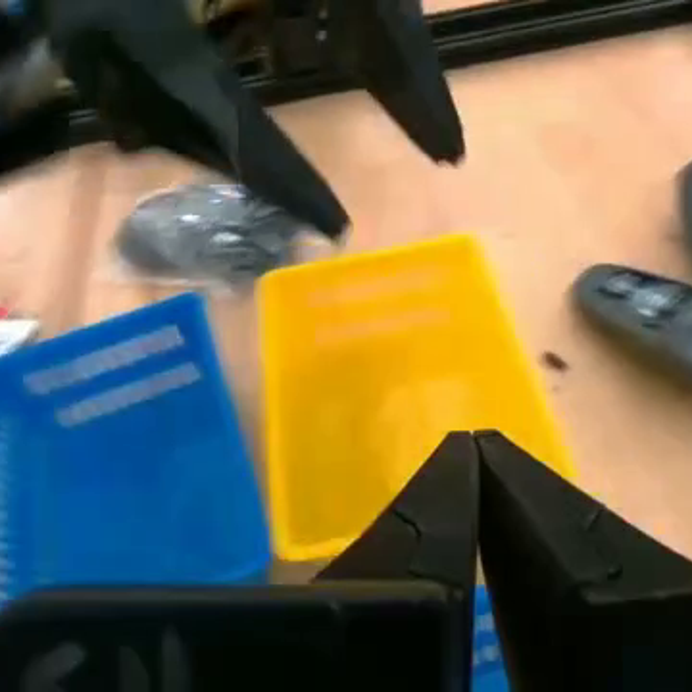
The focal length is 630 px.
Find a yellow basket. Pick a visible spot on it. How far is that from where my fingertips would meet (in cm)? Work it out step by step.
Where the fingertips would meet: pixel (472, 457), depth ≈ 10.9 cm
Yellow basket: pixel (396, 366), depth ≈ 34.2 cm
Forward = object depth - fingertip depth = 34.2 - 10.9 = 23.3 cm
Right of the fingertips ≈ -1.9 cm
Down from the fingertips ≈ -1.0 cm
Straight-line distance = sqrt(forward^2 + right^2 + down^2) = sqrt(23.3^2 + (-1.9)^2 + (-1.0)^2) = 23.4 cm
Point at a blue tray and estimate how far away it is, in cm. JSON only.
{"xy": [110, 487], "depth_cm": 30.9}
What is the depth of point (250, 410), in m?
0.34
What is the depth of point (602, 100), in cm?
49.4
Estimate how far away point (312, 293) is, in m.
0.32
